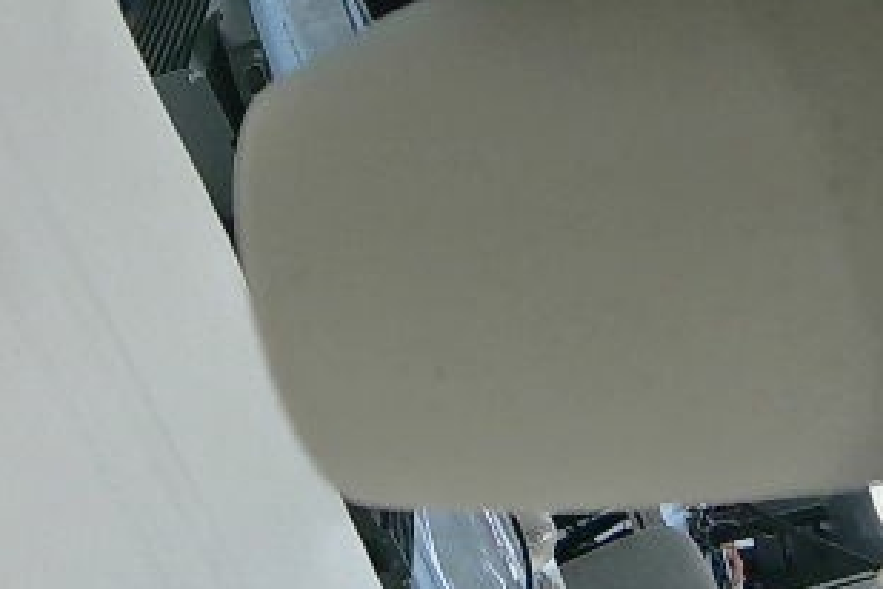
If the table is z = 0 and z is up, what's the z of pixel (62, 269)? 0.000 m.
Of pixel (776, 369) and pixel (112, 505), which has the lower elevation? Pixel (112, 505).
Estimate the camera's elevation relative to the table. 0.185 m.
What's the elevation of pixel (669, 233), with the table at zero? 0.181 m.
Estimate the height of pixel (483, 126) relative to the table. 0.168 m.
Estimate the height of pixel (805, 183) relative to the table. 0.192 m.
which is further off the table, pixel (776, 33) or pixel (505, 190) Pixel (776, 33).
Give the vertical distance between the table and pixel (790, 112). 0.193 m.
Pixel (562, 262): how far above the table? 0.171 m.
